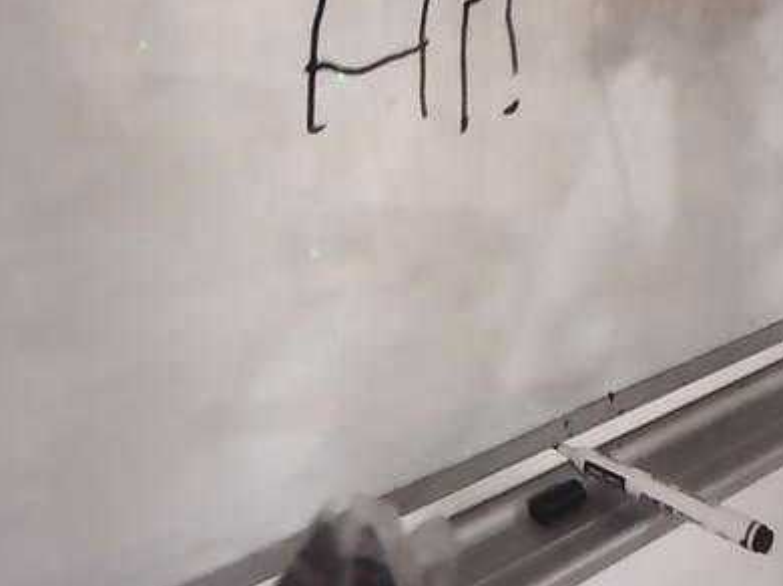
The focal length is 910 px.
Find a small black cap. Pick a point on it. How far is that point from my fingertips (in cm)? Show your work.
Where the fingertips would meet: pixel (337, 552), depth ≈ 9.5 cm
Small black cap: pixel (555, 500), depth ≈ 52.3 cm
Ahead = object depth - fingertip depth = 52.3 - 9.5 = 42.8 cm
Right of the fingertips ≈ 8.3 cm
Down from the fingertips ≈ 14.2 cm
Distance = √(ahead² + right² + down²) = √(42.8² + 8.3² + 14.2²) = 45.9 cm
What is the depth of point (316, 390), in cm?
43.7
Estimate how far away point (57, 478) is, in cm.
37.7
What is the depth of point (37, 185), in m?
0.335
